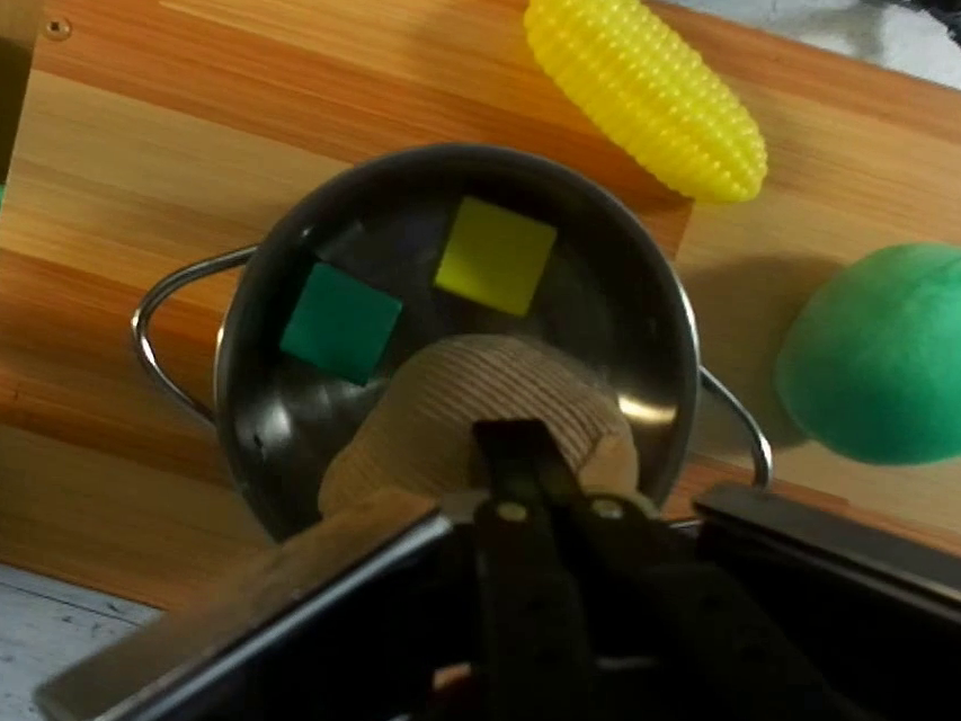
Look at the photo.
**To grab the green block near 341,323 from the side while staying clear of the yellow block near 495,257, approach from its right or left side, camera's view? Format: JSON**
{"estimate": "left"}

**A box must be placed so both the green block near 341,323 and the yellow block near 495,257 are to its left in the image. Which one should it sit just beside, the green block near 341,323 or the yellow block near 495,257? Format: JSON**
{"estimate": "the yellow block"}

